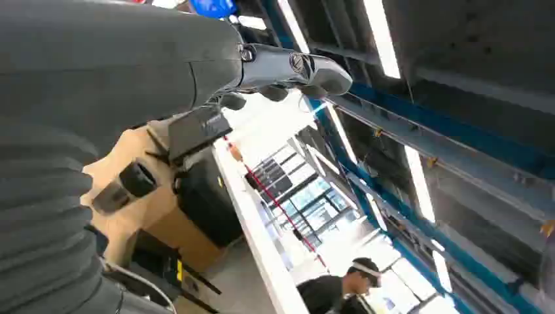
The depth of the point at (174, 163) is 123 cm.
